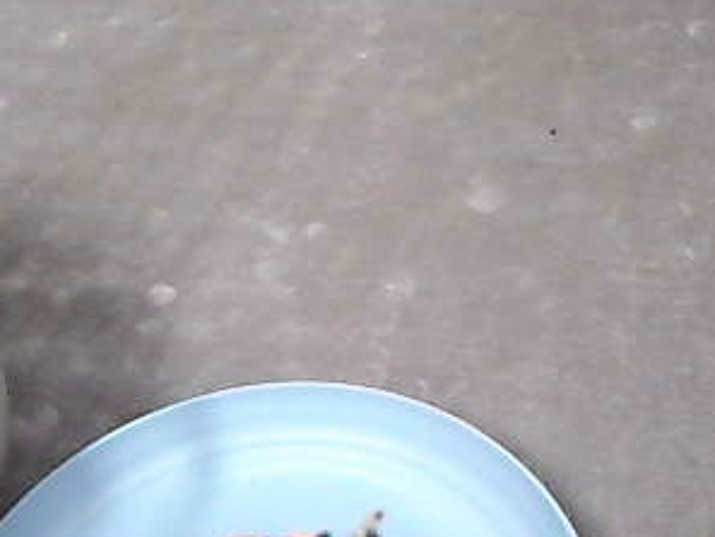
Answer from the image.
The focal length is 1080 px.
The camera is separated from the point at (97, 102) by 22.7 inches.
The camera is separated from the point at (229, 516) by 14.5 inches.
The camera is separated from the point at (706, 316) by 16.2 inches.
The camera is separated from the point at (123, 234) by 19.4 inches.
The camera is separated from the point at (318, 261) by 18.2 inches.
The camera is separated from the point at (622, 360) by 15.8 inches.
The picture puts the point at (622, 95) at a depth of 20.5 inches.
